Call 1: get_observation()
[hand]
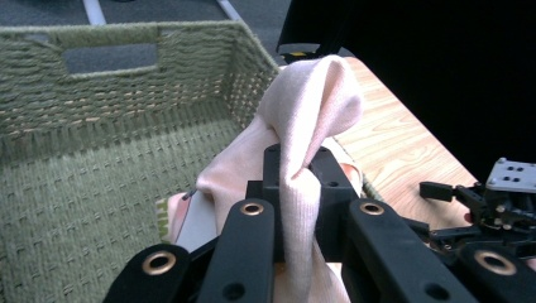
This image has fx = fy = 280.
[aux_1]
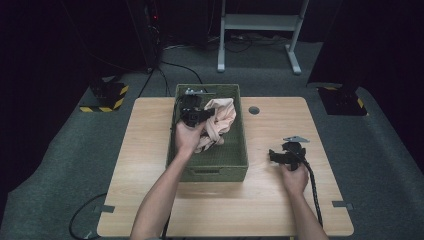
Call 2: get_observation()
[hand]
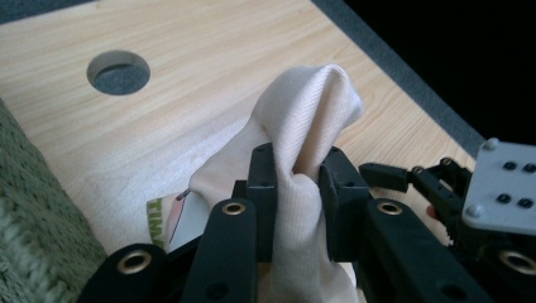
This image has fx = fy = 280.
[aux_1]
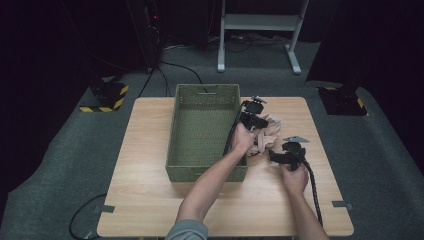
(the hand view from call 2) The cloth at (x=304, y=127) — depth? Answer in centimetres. 8.9 cm
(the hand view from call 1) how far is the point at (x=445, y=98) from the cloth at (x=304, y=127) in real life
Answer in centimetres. 136.6 cm
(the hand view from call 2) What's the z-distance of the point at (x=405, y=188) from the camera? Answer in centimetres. 22.7 cm
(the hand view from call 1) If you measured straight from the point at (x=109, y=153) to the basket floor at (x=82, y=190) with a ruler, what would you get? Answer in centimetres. 4.6 cm
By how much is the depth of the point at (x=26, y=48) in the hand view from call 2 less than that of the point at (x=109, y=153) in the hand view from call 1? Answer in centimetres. 6.3 cm
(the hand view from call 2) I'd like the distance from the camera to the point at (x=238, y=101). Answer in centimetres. 26.0 cm
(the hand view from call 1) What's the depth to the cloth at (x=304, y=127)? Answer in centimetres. 9.0 cm
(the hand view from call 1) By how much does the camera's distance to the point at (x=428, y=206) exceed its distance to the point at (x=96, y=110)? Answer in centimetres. 9.6 cm
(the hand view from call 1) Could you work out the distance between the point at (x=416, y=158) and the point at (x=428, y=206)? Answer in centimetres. 8.6 cm
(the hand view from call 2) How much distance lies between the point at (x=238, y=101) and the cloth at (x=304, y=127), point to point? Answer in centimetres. 18.0 cm
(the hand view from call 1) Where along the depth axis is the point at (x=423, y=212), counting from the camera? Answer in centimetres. 37.9 cm
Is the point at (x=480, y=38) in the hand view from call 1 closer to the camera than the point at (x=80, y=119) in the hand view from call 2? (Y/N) N
